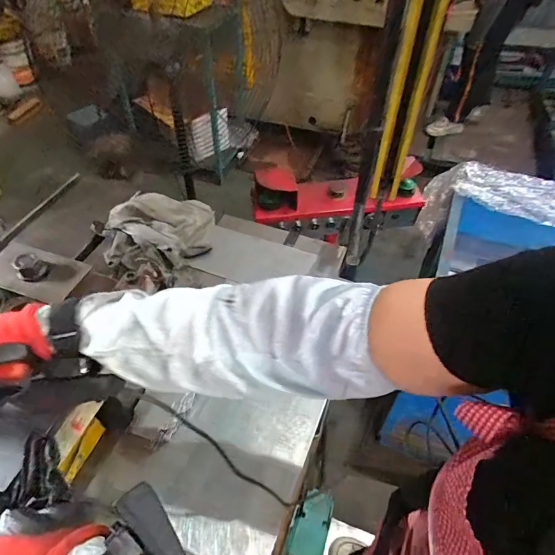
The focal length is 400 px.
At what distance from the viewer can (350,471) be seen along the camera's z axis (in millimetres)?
1337

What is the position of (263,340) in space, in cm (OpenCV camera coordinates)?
(-1.1, 5.2, 33.0)

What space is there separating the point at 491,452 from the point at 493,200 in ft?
4.888

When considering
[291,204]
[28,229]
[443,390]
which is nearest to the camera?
[443,390]

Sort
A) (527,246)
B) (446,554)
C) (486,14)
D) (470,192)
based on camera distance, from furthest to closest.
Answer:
(486,14) > (527,246) > (470,192) > (446,554)

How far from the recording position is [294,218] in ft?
4.336

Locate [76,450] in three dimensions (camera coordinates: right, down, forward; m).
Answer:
(-0.272, 0.234, 0.540)

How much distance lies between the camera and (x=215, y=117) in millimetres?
2292

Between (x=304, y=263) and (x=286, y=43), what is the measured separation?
2279 mm

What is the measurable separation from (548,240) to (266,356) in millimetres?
1727

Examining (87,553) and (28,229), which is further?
(28,229)

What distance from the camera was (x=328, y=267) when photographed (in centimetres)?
81.0

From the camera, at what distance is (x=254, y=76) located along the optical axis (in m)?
2.462

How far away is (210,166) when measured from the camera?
2659mm

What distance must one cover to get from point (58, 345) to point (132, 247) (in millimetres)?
473

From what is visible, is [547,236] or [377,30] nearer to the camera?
[547,236]

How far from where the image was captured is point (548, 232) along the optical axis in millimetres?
1601

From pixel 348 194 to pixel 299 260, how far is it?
0.573 metres

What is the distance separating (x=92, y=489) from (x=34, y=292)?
28.3cm

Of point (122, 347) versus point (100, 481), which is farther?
point (100, 481)

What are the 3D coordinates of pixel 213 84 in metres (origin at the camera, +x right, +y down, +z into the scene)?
(-0.409, -1.232, 2.548)

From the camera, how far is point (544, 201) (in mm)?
1469

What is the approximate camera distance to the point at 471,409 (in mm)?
249
